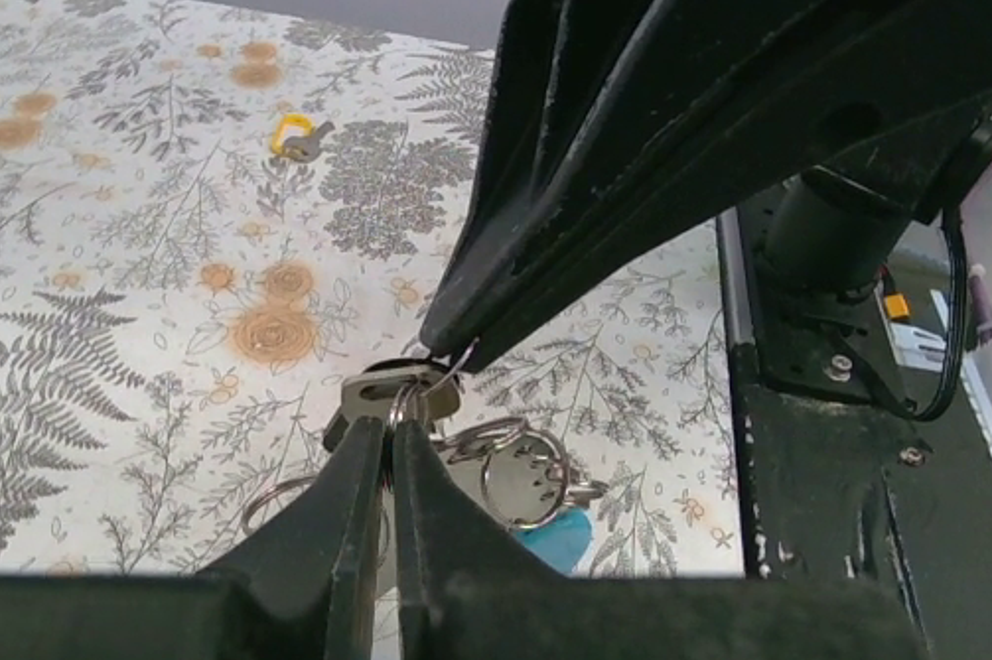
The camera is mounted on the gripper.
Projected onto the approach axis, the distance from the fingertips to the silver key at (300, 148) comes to 13.6 in.
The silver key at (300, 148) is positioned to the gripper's left.
